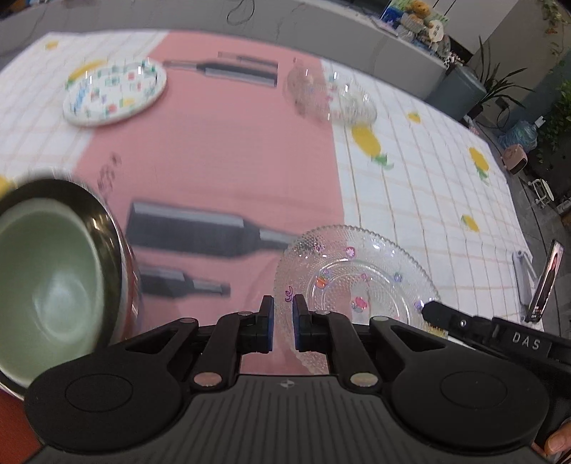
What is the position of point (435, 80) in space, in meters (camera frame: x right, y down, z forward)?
(0.926, -0.981, 1.247)

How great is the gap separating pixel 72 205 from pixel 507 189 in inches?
30.62

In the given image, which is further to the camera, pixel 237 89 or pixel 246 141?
pixel 237 89

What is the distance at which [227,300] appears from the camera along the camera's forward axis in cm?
20.8

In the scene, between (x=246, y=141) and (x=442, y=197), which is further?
(x=442, y=197)

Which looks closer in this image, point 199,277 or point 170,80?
point 199,277

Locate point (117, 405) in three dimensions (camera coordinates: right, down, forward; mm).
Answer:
(-38, 38, 43)

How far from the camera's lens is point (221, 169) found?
0.256 meters

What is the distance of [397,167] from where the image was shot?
0.348 meters

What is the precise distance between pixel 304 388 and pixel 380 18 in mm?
1829

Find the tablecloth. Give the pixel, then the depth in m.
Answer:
(428,171), 0.373 m

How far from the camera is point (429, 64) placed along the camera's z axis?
1.152 meters

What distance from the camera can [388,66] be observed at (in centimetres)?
122.6

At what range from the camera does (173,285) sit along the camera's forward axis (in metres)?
0.200

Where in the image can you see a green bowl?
(46, 286)

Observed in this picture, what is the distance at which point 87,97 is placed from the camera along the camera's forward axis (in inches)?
9.29

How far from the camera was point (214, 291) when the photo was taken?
0.208 meters

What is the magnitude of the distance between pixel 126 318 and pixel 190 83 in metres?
0.314

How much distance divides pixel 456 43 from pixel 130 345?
82.67 inches
